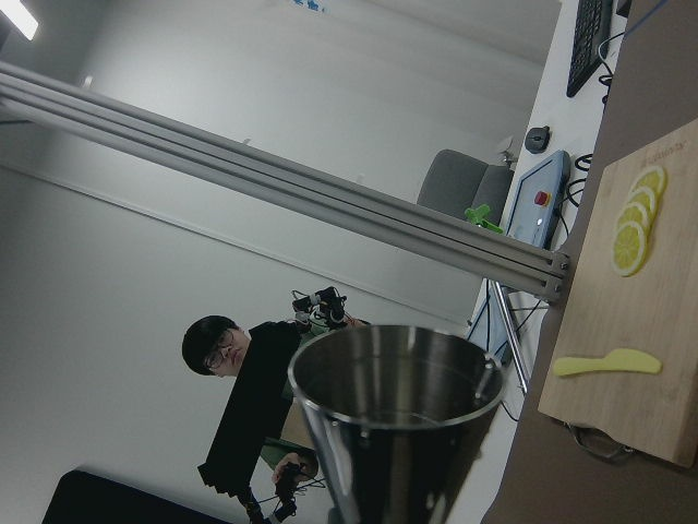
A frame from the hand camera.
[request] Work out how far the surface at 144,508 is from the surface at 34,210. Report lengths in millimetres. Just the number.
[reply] 1558
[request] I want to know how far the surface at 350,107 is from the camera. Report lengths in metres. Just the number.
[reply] 2.760
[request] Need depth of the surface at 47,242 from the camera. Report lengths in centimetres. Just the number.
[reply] 254.5
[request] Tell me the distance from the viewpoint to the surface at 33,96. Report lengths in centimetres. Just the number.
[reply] 67.0
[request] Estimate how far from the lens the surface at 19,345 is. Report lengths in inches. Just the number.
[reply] 97.3
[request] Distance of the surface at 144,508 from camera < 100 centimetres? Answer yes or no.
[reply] No
